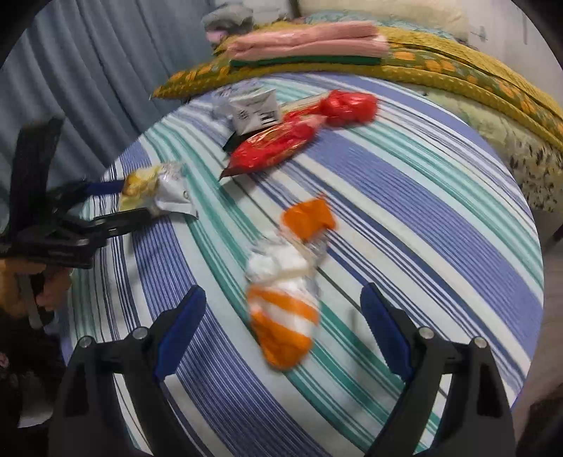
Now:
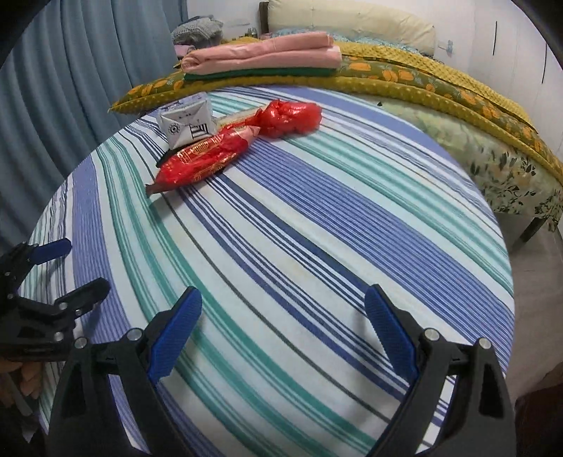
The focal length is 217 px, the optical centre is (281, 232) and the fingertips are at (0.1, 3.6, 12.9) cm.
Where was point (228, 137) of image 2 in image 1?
[297, 125]
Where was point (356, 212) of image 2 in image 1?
[417, 201]
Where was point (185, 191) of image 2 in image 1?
[257, 176]
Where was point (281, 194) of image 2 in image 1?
[352, 181]
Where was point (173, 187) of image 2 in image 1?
[246, 171]
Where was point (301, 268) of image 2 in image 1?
[376, 250]
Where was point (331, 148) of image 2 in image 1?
[389, 139]
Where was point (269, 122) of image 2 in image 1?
[332, 111]
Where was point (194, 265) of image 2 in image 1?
[275, 246]
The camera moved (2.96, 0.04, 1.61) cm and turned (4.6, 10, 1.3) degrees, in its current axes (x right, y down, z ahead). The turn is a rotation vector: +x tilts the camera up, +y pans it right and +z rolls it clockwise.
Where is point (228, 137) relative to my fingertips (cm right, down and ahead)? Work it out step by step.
Same point in image 1: (297, 125)
Lens distortion: too large to triangulate
Depth: about 19.3 cm
Right of the camera: about -5.2 cm
Down from the camera: about -9.2 cm
From the fingertips = (right, down, depth) - fingertips = (-5.2, -9.2, 19.3) - (0.1, 3.6, 12.9) = (-5.3, -12.8, 6.4) cm
Is that point where the fingertips would close? no
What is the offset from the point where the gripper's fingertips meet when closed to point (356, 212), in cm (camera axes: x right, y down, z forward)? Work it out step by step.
Same point in image 1: (417, 201)
Lens distortion: too large to triangulate
Depth: about 16.4 cm
Right of the camera: about 5.9 cm
Down from the camera: about -1.6 cm
From the fingertips = (right, down, depth) - fingertips = (5.9, -1.6, 16.4) - (0.1, 3.6, 12.9) = (5.8, -5.2, 3.5) cm
Is that point where the fingertips would close? no
